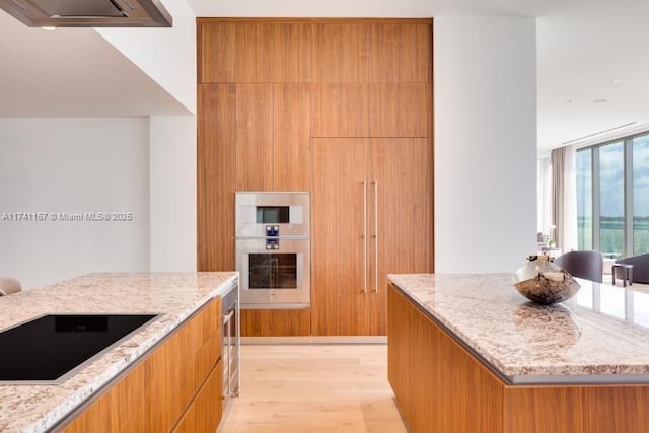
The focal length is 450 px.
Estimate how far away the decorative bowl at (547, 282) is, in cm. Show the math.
Edges: (528, 258), (573, 296)
Real size ≈ 23.4 cm
Size in pixels = √((573 - 528)² + (296 - 258)²) = 59 px
Distance = focal length · real size / size in pixels = 450 · 23.4 / 59 = 178.5 cm
